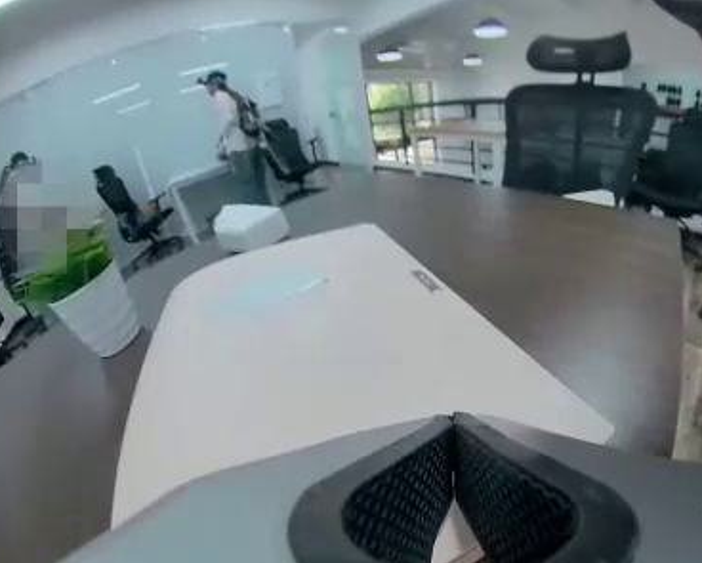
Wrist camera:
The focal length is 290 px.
The distance between the camera and the point at (657, 231) comes out to 28.4 cm.
The 3D distance between the point at (420, 207) and the point at (657, 231) comes to 43.0 cm.
The camera sees the point at (420, 207) at a depth of 53.2 cm.
